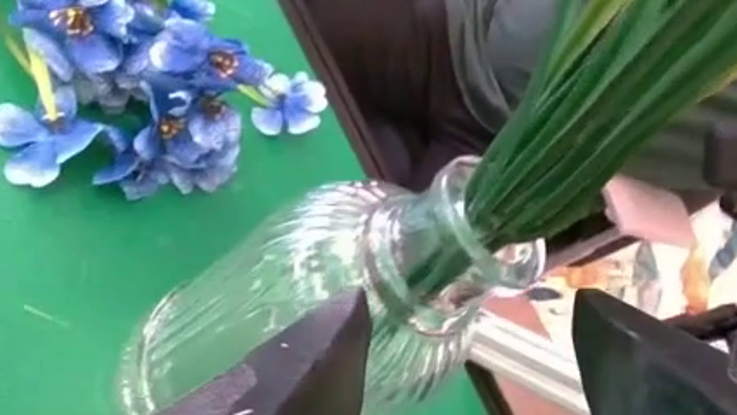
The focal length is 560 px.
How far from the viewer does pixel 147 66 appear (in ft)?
0.632

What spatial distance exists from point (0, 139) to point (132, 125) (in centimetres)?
4.1

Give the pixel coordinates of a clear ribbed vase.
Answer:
(293, 310)

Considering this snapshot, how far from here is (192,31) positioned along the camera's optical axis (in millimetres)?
192

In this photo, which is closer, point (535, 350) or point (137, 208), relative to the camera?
point (137, 208)

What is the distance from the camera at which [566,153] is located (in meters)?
0.084

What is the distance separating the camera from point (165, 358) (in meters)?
0.162

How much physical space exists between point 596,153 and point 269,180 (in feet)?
0.597

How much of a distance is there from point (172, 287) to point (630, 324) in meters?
0.156

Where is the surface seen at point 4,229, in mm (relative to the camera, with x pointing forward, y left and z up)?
(172, 106, -6)

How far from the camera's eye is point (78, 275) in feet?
0.586

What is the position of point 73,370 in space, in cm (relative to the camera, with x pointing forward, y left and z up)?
(16.5, 8.4, -4.7)

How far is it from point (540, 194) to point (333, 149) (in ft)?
0.659

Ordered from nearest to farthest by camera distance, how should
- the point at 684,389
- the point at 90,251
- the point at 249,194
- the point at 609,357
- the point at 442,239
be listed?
1. the point at 684,389
2. the point at 609,357
3. the point at 442,239
4. the point at 90,251
5. the point at 249,194

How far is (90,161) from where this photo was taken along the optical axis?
7.83 inches

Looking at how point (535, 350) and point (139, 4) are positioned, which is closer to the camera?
point (139, 4)

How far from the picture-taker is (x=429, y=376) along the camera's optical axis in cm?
12.7

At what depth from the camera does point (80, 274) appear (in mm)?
179
